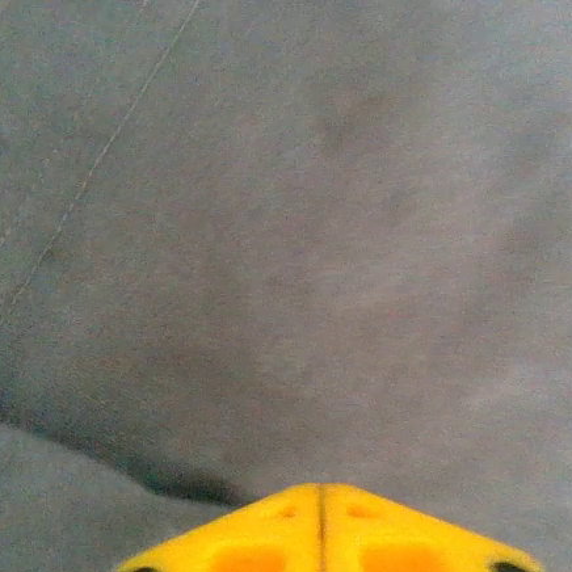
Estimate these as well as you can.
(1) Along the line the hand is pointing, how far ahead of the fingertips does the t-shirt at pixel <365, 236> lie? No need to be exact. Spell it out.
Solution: Three centimetres
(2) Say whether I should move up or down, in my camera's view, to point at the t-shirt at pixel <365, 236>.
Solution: Up
